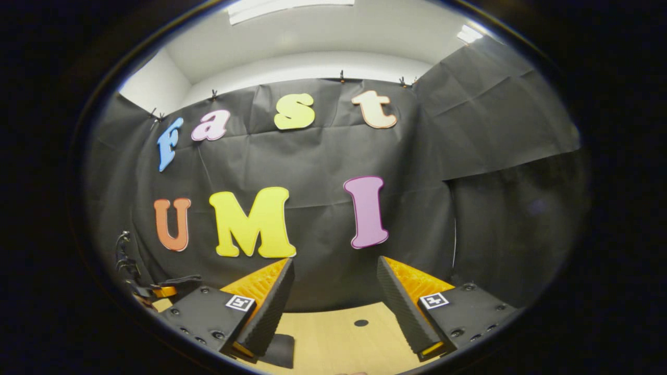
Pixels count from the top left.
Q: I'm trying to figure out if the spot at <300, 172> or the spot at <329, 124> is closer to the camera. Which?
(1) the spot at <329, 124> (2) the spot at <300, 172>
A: (2) the spot at <300, 172>
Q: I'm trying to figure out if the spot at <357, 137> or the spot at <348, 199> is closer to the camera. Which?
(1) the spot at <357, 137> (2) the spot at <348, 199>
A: (2) the spot at <348, 199>
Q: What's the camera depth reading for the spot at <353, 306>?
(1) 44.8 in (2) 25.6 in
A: (2) 25.6 in
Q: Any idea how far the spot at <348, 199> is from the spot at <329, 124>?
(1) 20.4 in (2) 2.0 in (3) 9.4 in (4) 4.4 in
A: (1) 20.4 in
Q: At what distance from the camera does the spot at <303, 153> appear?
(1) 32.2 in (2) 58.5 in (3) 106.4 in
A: (1) 32.2 in
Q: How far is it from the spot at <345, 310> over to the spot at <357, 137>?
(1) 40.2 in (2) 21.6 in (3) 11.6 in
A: (1) 40.2 in
